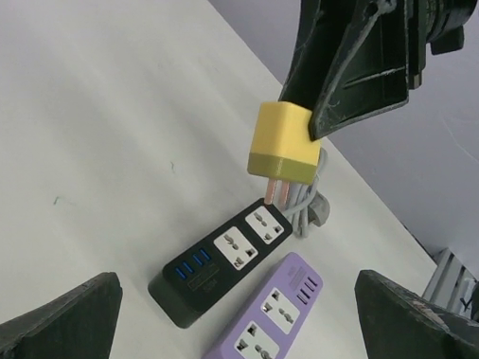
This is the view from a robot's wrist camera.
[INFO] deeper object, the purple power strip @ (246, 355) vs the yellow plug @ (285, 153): the purple power strip
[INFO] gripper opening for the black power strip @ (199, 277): 47 millimeters
